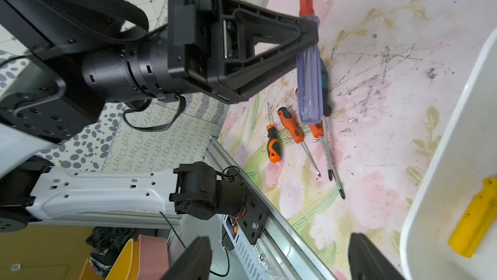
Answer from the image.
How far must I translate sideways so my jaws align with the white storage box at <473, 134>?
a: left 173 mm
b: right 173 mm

b

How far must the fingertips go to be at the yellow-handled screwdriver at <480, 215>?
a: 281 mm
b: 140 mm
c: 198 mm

c

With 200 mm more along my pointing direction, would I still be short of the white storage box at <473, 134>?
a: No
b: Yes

a

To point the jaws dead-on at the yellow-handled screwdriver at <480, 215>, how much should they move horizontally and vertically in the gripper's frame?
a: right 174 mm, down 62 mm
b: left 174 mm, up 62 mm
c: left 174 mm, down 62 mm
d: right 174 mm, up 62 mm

a

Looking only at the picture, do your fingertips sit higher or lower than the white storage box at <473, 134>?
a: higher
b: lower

b

